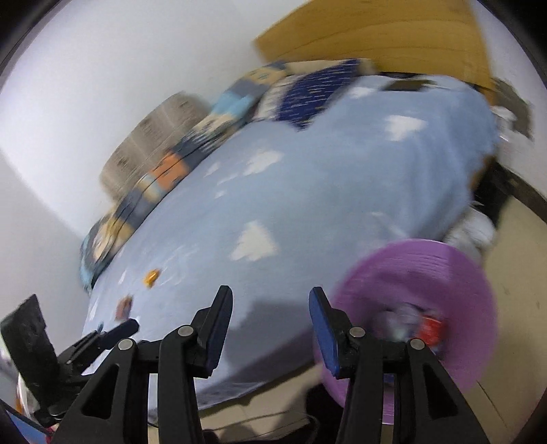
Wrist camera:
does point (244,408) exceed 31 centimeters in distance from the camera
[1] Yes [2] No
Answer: 1
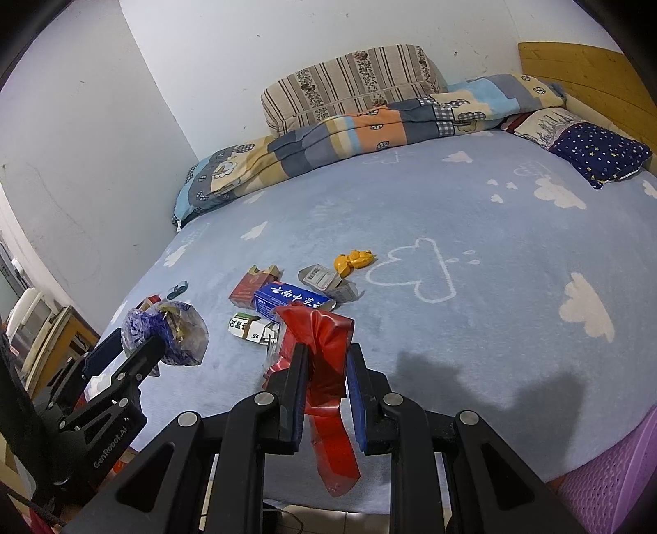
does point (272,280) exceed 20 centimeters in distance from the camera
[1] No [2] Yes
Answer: 2
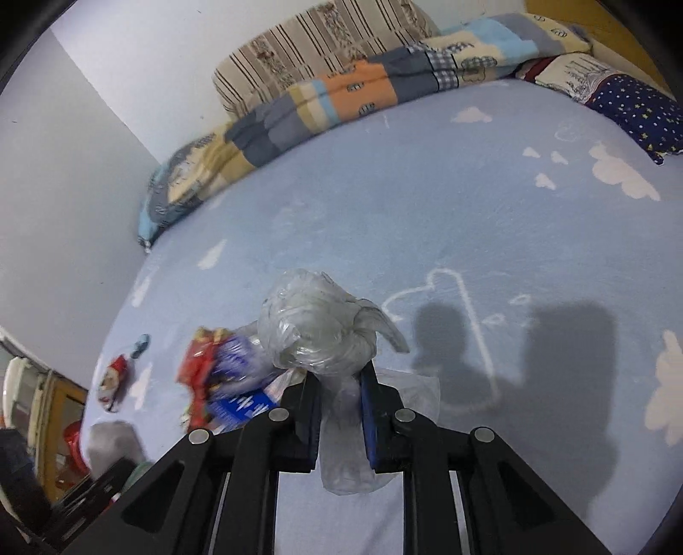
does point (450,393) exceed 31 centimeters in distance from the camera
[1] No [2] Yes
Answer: 1
